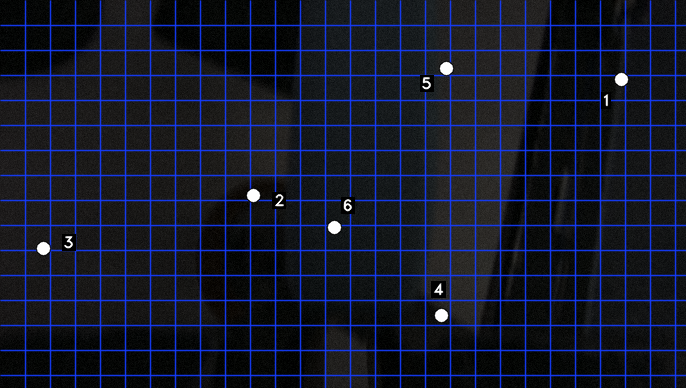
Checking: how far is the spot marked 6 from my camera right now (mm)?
60 mm
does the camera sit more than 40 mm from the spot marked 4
yes
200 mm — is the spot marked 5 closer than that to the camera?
no
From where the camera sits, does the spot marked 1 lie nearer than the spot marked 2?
no
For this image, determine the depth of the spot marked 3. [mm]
233 mm
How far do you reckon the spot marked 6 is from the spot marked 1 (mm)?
595 mm
